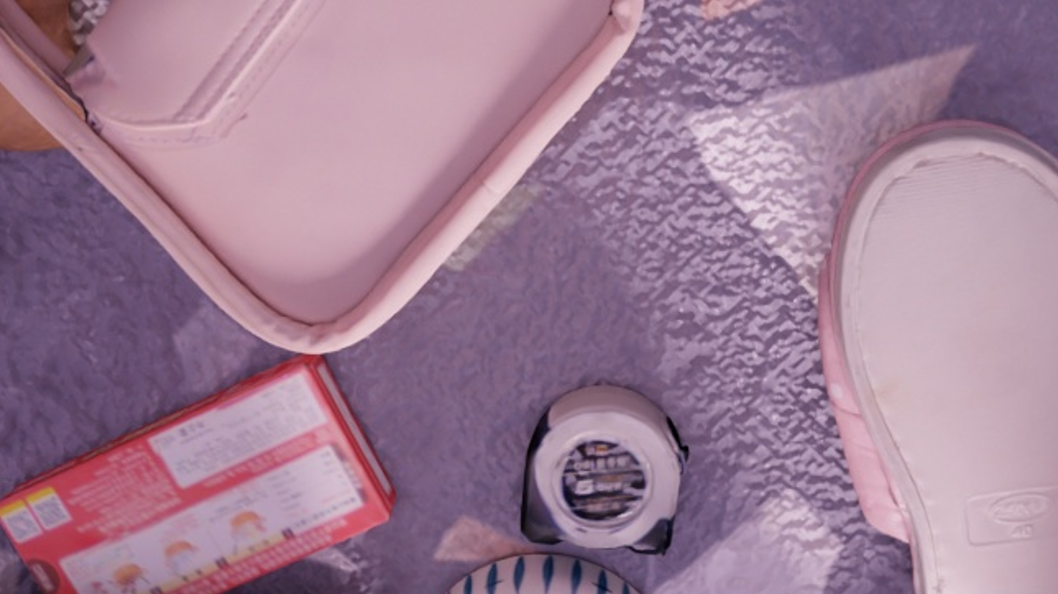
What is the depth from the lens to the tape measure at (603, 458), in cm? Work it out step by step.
Edge pixels: (603, 383), (603, 549)
Actual size parallel to the image plane ≈ 6.8 cm
Size in pixels = 549 - 383 = 166 px
Focal length ≈ 1510 px
Depth = focal length · actual size / size in pixels = 1510 · 6.8 / 166 = 61.9 cm
